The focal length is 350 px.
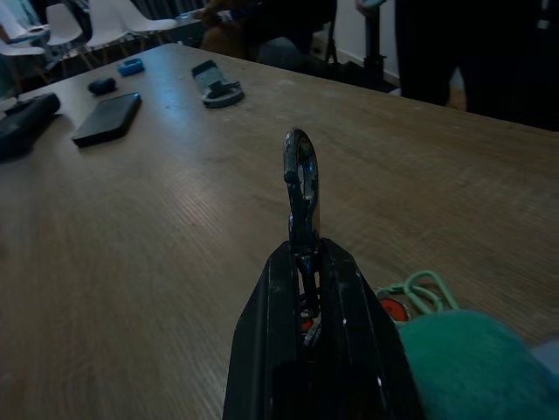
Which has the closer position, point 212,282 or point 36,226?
point 212,282

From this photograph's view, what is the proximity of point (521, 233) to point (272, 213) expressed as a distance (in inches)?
7.05

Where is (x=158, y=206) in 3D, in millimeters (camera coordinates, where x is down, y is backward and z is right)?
(-1, -338, -116)

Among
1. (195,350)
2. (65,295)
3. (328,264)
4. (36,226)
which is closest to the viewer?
(328,264)

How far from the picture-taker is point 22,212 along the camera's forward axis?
38.2 cm

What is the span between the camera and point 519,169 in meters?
0.283

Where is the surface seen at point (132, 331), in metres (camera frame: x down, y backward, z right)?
(0.081, -0.229, -0.097)

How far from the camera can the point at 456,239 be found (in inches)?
9.40

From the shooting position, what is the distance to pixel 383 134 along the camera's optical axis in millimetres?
368

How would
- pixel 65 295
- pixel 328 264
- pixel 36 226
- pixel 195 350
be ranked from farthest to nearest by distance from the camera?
pixel 36 226
pixel 65 295
pixel 195 350
pixel 328 264

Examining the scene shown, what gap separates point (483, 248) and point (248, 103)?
37.2cm

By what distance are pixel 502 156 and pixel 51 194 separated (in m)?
0.465

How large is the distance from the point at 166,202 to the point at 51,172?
21.8 cm

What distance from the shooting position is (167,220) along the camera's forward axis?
318mm

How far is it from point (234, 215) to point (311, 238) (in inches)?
8.17

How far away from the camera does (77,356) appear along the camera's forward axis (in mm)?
222

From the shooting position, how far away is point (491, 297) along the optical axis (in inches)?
7.86

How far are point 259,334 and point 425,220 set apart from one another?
22.0 cm

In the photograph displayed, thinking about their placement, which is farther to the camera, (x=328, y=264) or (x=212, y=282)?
(x=212, y=282)

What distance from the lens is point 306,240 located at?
0.102 m

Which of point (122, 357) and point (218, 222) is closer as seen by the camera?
point (122, 357)

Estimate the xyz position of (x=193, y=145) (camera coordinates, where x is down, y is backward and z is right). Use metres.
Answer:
(-0.076, -0.433, -0.106)

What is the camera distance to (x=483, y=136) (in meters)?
0.330
